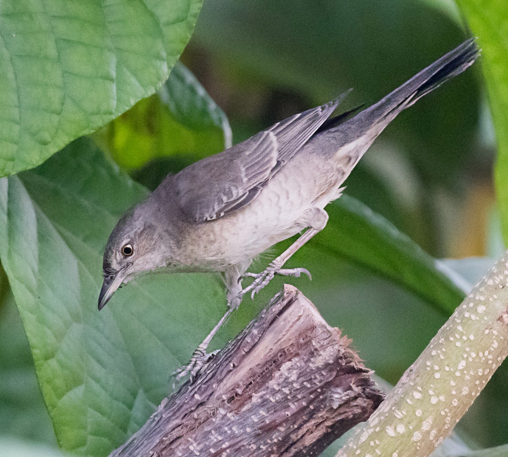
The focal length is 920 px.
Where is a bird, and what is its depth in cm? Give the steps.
Location: (257, 197)
Edge pixels: (98, 304), (476, 47)
Apparent size = sqrt((476 - 98)**2 + (304 - 47)**2) = 457 px
True size ~ 16.0 cm
Depth = focal length * true size / apparent size = 920 * 16.0 / 457 = 32.2 cm
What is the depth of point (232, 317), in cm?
31.5
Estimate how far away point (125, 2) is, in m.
0.30
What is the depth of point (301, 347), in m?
0.30
